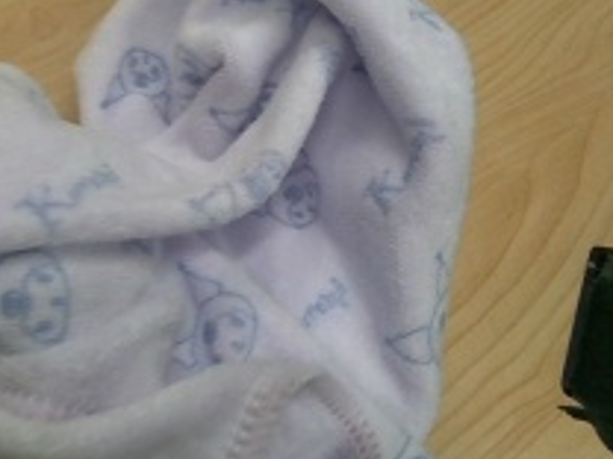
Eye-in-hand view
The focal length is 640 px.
the surface at [481, 428] distance from viewpoint (m) = 0.25
farther object (the surface at [390, 180] | the towel at [178, 272]) = surface at [390, 180]
depth of the surface at [225, 248] (m) = 0.16
closest to lens, the surface at [98, 401] or the surface at [384, 239] = surface at [98, 401]
